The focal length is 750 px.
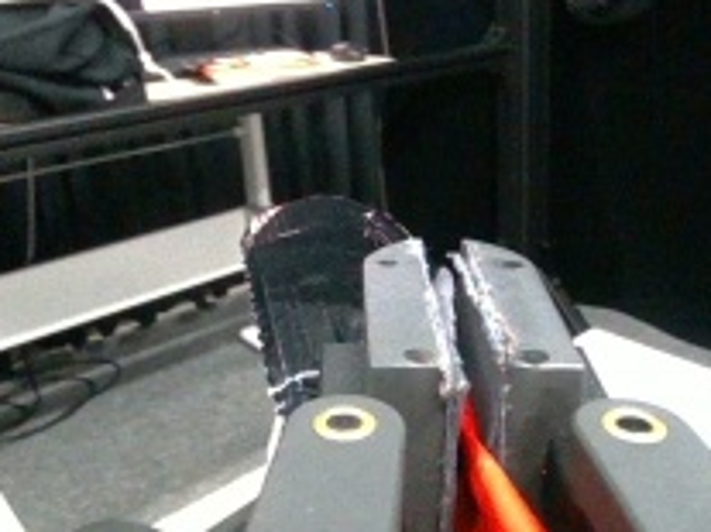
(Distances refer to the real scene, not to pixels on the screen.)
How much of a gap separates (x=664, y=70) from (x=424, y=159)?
46.7 centimetres

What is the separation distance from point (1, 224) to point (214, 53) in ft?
2.01

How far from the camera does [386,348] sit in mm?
84

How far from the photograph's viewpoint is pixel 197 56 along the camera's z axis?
60.86 inches

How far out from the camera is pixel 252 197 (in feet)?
5.73

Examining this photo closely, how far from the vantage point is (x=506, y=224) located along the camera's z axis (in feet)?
5.05

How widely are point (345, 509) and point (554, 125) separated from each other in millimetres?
1543

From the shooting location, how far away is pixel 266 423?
1.61m

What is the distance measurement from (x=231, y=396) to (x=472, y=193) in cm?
72.0

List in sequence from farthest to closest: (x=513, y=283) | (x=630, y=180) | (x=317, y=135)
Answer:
(x=317, y=135) > (x=630, y=180) > (x=513, y=283)

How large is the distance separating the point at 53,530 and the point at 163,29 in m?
1.02

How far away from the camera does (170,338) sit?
6.608 feet

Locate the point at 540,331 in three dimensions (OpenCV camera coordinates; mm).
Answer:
(22, 8, 87)

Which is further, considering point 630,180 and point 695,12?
point 630,180

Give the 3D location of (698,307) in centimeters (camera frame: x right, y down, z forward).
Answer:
(64.7, 7.7, 138.1)

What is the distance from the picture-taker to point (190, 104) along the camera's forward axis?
41.85 inches

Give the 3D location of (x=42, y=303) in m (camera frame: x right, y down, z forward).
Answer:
(-0.645, 0.078, 1.559)

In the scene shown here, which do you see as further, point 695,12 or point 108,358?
point 108,358

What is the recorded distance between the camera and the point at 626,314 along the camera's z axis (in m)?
1.60

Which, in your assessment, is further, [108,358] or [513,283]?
[108,358]

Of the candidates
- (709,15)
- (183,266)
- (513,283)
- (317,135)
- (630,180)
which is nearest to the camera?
(513,283)

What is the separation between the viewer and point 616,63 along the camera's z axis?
136.9cm

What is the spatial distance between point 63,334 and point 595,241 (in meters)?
1.34
